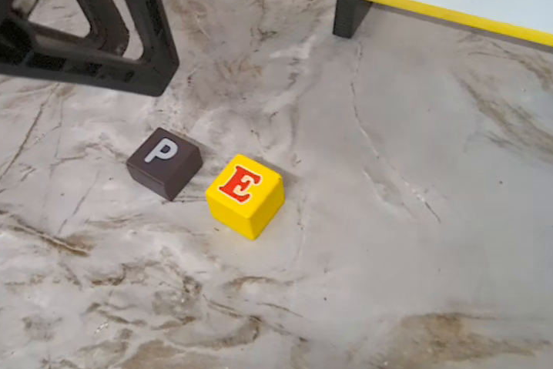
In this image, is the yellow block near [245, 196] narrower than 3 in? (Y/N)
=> Y
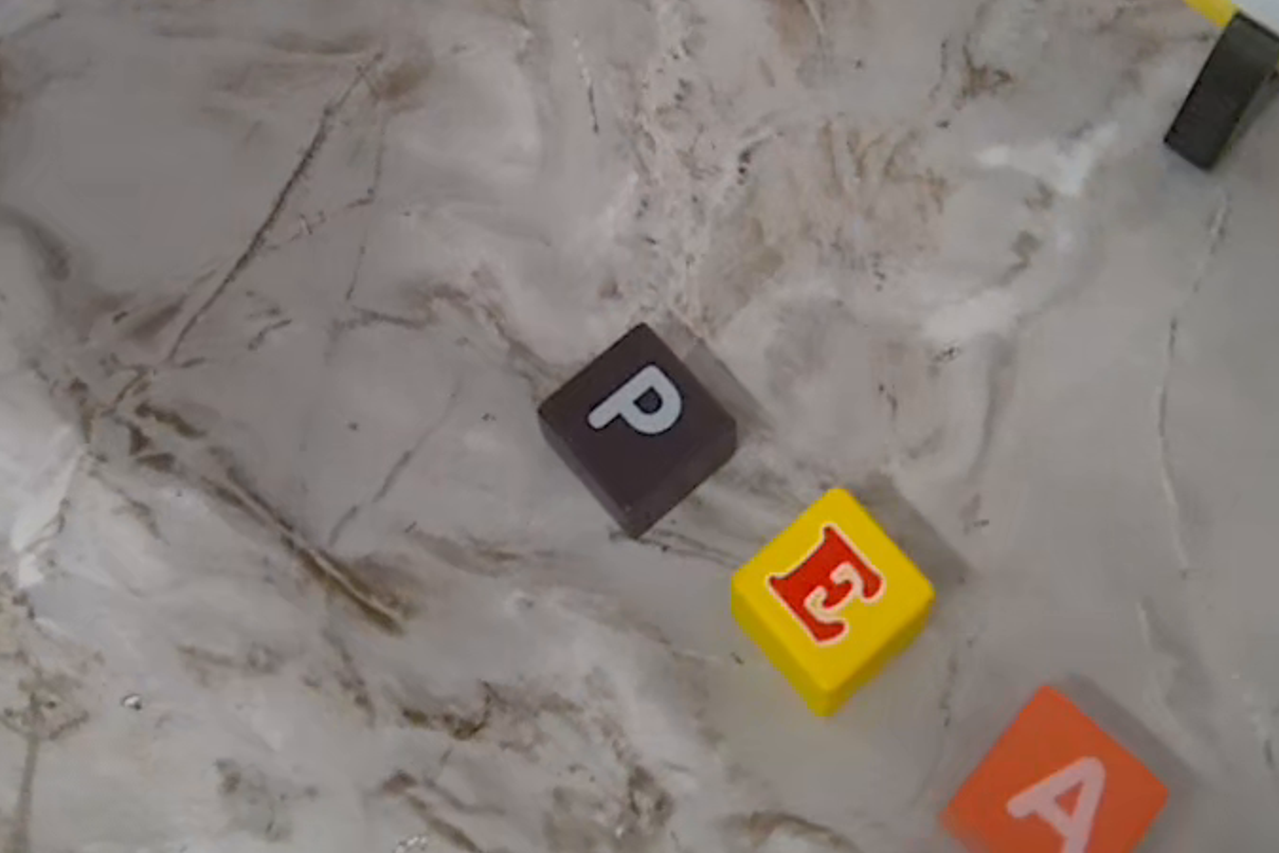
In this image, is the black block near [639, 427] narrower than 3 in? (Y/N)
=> Y
